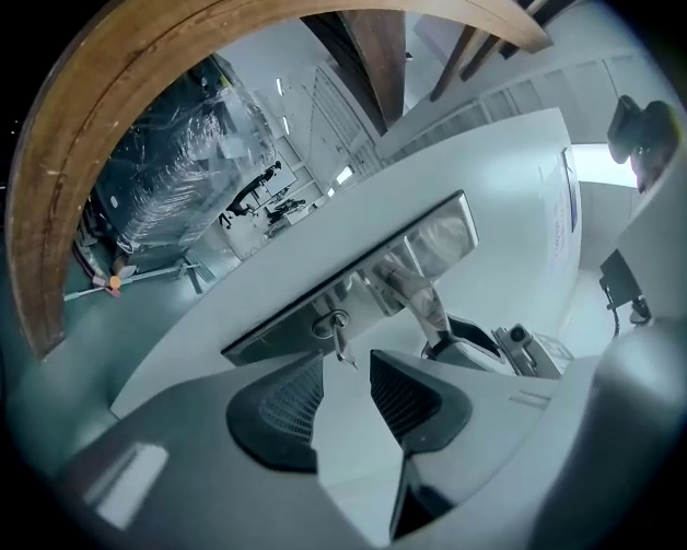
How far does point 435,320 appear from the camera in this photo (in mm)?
108

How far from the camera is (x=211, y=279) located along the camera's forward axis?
114.8 cm

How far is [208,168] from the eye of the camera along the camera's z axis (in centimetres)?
46.1

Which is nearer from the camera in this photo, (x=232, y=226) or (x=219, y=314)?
(x=219, y=314)

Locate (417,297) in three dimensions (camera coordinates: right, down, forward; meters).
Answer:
(0.051, 0.016, 0.108)

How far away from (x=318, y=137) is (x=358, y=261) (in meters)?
3.841

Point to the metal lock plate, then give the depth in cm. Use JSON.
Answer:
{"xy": [433, 241], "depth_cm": 15.1}

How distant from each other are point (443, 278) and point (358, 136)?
275.2cm

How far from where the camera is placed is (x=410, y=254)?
148 millimetres

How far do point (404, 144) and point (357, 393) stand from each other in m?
2.110

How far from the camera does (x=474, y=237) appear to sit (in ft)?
0.531

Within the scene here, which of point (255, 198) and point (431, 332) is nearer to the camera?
point (431, 332)

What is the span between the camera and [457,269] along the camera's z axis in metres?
0.176

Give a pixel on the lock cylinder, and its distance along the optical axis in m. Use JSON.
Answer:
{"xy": [329, 319], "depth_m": 0.151}

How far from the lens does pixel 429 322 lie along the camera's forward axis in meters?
0.109

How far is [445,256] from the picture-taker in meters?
0.159

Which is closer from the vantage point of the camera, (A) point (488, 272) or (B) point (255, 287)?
(B) point (255, 287)

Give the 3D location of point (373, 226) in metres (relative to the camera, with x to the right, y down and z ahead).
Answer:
(0.027, -0.043, 0.143)

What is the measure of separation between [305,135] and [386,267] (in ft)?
14.129

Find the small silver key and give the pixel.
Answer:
[339, 340]
